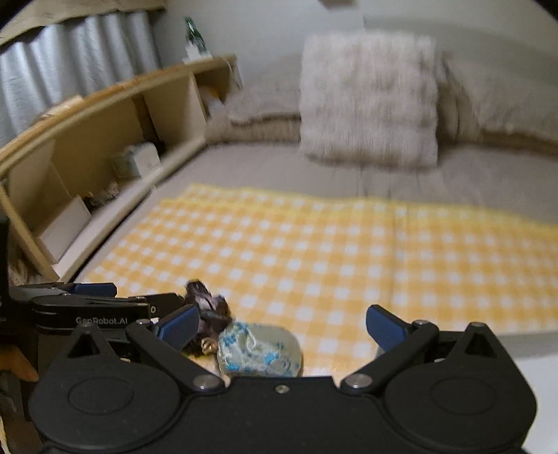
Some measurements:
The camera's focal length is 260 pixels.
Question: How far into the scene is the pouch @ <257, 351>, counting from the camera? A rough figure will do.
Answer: 9in

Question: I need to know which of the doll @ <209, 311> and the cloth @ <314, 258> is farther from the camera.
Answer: the cloth

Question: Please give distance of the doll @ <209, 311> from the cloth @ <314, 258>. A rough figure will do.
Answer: 7in

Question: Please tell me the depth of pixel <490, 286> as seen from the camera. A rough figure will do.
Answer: 10in

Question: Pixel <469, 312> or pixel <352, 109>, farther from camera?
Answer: pixel <352, 109>

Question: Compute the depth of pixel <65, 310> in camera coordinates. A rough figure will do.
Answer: 5in

